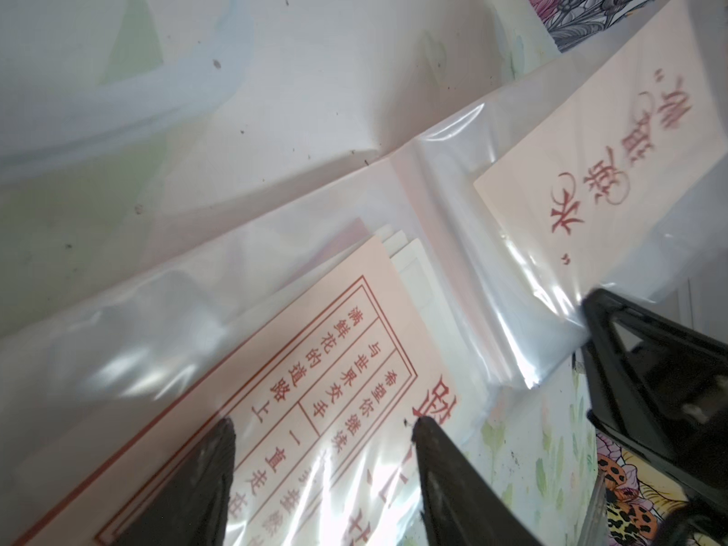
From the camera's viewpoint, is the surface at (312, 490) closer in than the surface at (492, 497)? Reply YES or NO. NO
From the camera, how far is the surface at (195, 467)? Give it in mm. 73 millimeters
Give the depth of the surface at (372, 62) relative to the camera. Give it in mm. 165 millimeters
